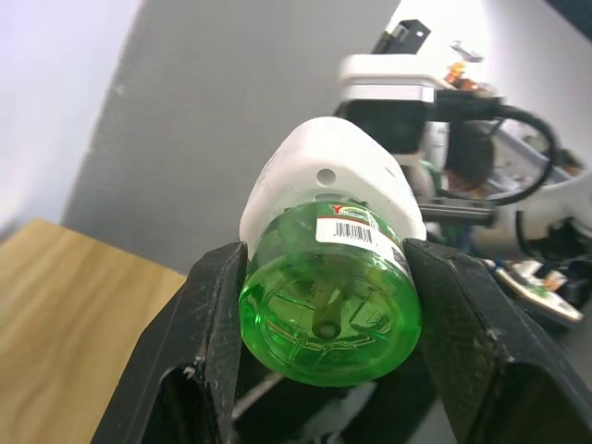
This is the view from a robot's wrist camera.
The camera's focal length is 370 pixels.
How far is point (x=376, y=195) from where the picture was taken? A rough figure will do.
11 cm.
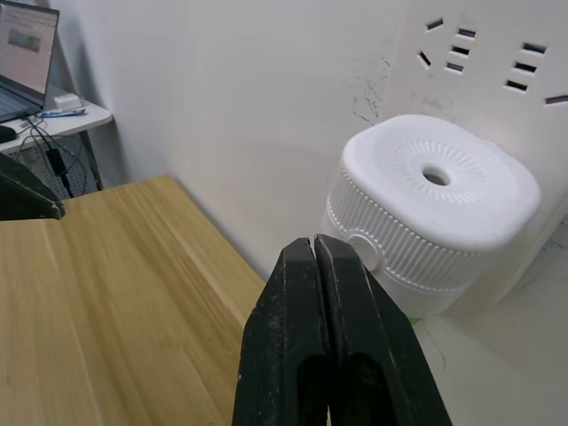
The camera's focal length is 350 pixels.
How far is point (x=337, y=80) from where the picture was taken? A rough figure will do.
24 cm.
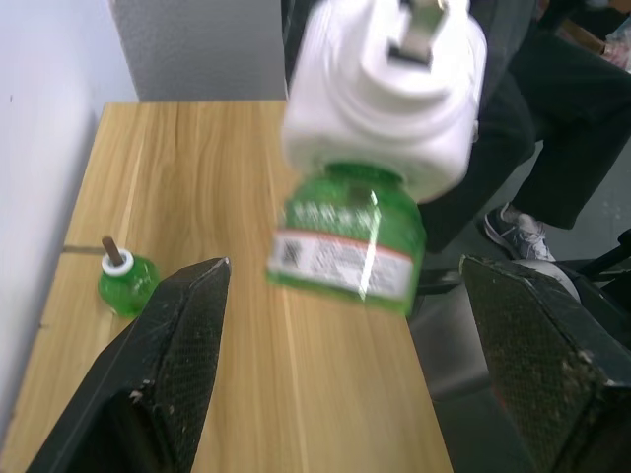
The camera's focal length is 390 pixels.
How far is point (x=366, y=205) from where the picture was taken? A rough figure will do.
9 cm.
